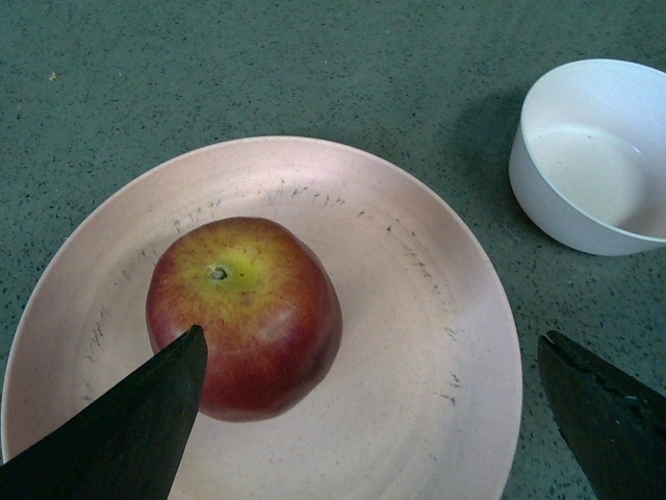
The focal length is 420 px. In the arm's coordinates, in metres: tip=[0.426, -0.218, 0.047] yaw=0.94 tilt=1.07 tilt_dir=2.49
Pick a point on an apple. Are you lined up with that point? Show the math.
Apple: at (239, 276)
Spot straight below the gripper: (337, 419)
Gap right in the picture ≈ -0.039 m
Gap up in the picture ≈ 0.033 m
Picture right, in the arm's axes = (cos(yaw), sin(yaw)) = (cos(0.94), sin(0.94)) = (0.590, 0.808)
Picture up, in the arm's axes = (-sin(yaw), cos(yaw)) = (-0.808, 0.590)
Move = gap right · picture right + gap up · picture up = -0.039 · (0.590, 0.808) + 0.033 · (-0.808, 0.590) = (-0.050, -0.012) m
Goal = tip + move = (0.426, -0.218) + (-0.050, -0.012) = (0.376, -0.230) m
Length of the move = √((-0.050)² + (-0.012)²) = 0.051 m
Lined up (within 0.02 m)? 0.051 ≥ 0.02, so no
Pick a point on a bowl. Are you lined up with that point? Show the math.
Bowl: at (588, 153)
Spot straight below the gripper: (337, 419)
Gap right in the picture ≈ 0.160 m
Gap up in the picture ≈ 0.162 m
Picture right, in the arm's axes = (cos(yaw), sin(yaw)) = (cos(0.94), sin(0.94)) = (0.590, 0.808)
Picture up, in the arm's axes = (-sin(yaw), cos(yaw)) = (-0.808, 0.590)
Move = gap right · picture right + gap up · picture up = 0.160 · (0.590, 0.808) + 0.162 · (-0.808, 0.590) = (-0.036, 0.225) m
Goal = tip + move = (0.426, -0.218) + (-0.036, 0.225) = (0.390, 0.007) m
Length of the move = √((-0.036)² + 0.225²) = 0.228 m
Lined up (within 0.02 m)? 0.228 ≥ 0.02, so no
